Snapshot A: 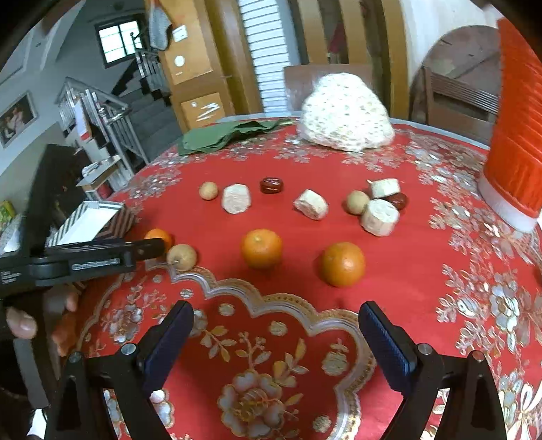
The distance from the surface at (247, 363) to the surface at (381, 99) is 105.7 cm.
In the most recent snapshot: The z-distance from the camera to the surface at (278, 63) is 81.9 cm.
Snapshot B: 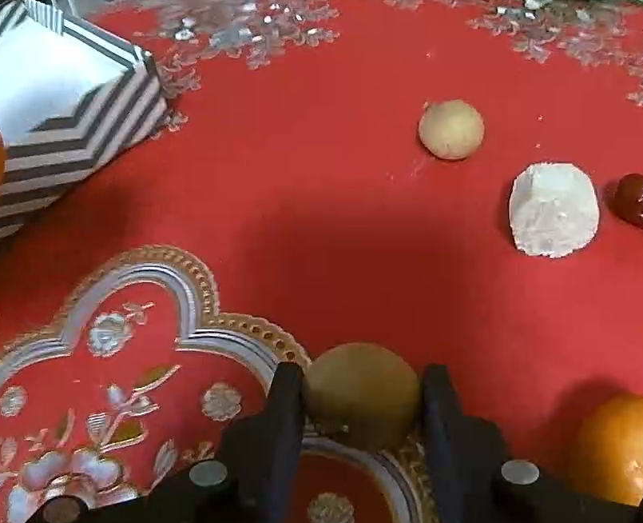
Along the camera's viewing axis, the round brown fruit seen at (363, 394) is 10.7 cm out.
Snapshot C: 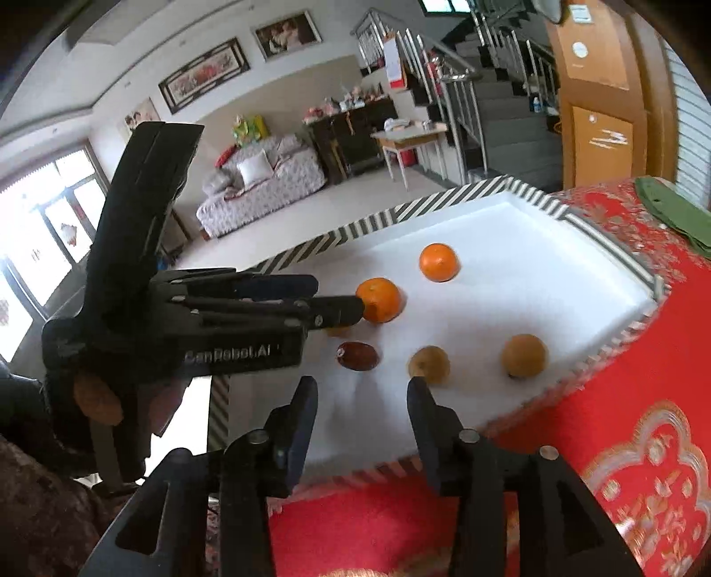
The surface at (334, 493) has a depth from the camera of 12.9 cm.
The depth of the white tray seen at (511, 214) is 25.3 cm.
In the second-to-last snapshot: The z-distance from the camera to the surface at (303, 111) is 21.6 cm.
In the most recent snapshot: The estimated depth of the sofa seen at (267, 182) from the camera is 274.7 cm.
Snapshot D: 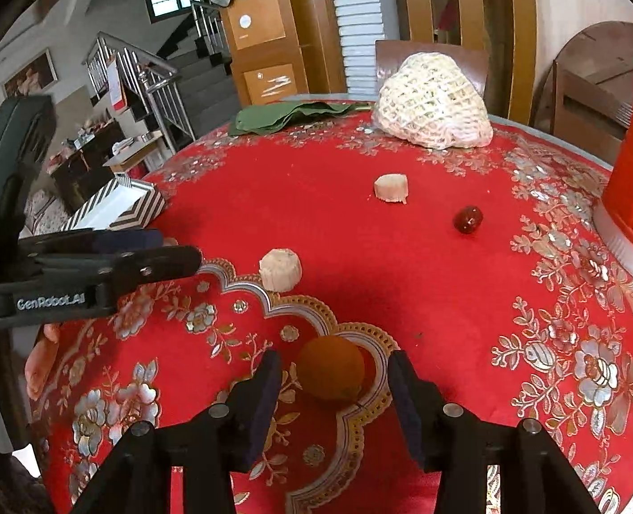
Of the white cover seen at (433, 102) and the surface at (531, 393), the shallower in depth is the surface at (531, 393).
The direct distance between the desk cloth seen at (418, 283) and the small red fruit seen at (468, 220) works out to 7.2 cm.
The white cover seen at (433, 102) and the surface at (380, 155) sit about 9.8 cm from each other.
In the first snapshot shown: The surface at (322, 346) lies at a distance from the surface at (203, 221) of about 18.9 cm.
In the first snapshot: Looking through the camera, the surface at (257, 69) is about 87.5 cm away.
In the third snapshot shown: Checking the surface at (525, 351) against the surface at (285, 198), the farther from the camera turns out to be the surface at (285, 198).
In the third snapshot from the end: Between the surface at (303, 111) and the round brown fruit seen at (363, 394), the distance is 14.8 cm.
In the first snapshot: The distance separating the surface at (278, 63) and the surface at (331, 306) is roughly 104.7 cm.
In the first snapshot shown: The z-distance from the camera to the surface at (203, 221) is 24.9 cm.
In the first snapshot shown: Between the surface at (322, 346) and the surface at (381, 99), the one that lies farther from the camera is the surface at (381, 99).
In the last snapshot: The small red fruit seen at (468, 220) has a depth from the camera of 19.1 cm.
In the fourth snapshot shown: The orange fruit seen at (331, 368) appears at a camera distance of 12.1 cm.
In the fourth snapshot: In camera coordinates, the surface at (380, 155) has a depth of 30.7 cm.
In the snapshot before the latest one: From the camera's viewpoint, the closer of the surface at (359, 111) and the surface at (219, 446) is the surface at (219, 446).
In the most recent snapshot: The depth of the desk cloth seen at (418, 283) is 17.4 cm.
